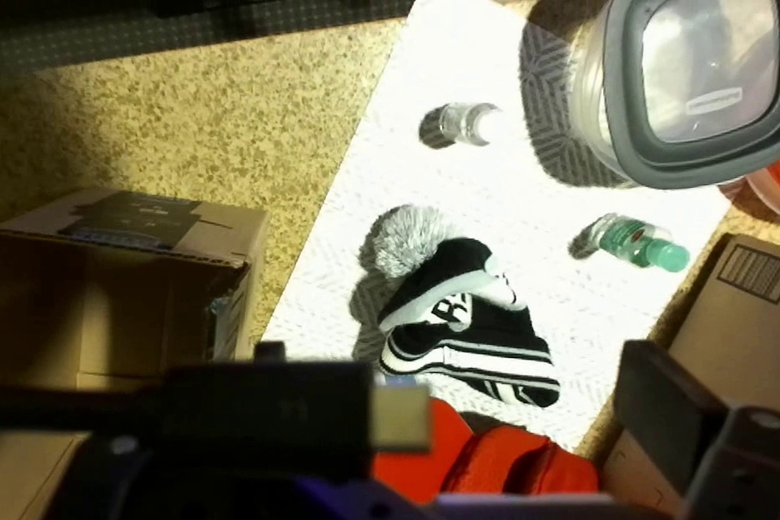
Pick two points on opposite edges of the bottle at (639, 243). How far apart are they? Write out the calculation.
Physical size: about 3.6 cm
Edges: (633, 263), (647, 223)
Apparent size = sqrt((647 - 633)^2 + (263 - 223)^2) = 42 px
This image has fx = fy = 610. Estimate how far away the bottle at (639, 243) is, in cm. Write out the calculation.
Distance from the camera = focal length * physical size / apparent size = 610 * 3.6 / 42 = 52.3 cm
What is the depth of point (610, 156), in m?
0.486
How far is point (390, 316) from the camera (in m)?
0.522
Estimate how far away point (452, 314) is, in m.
0.499
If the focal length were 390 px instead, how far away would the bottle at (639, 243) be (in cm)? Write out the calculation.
Distance from the camera = focal length * physical size / apparent size = 390 * 3.6 / 42 = 33.4 cm
